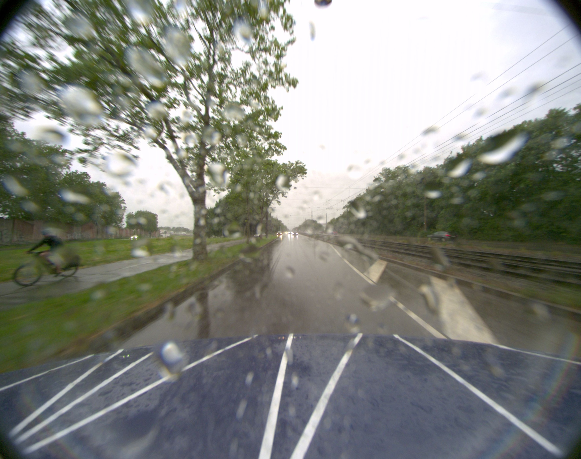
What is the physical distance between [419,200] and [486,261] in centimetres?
4173

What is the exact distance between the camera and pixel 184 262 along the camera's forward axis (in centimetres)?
1140

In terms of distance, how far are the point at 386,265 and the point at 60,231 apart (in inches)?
2422

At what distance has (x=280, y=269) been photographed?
8.73 metres

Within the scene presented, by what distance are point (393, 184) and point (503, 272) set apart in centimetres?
4551

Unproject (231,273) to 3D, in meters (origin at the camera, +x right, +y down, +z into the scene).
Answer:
(-2.46, 1.72, 8.32)

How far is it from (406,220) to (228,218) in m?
53.3

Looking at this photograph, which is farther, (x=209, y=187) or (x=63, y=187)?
(x=63, y=187)

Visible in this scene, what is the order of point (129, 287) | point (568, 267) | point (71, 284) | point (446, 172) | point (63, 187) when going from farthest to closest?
point (63, 187), point (446, 172), point (568, 267), point (71, 284), point (129, 287)

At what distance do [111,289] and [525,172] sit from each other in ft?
122

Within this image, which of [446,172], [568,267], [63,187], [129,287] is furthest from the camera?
[63,187]

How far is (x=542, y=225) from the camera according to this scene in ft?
70.7

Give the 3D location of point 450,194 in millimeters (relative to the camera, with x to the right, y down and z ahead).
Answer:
(25984, -6127, 33283)

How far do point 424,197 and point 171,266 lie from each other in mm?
49840

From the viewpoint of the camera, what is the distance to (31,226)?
3431 cm

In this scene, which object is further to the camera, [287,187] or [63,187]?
[63,187]

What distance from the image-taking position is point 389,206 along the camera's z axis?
54.6 metres

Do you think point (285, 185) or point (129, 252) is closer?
point (129, 252)

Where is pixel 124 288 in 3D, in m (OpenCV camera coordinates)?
(-5.21, 1.76, 6.37)

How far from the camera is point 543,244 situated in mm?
21387

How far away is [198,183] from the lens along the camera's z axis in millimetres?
8686

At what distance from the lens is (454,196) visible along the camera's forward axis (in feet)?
117

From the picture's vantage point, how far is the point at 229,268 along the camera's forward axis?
29.4ft
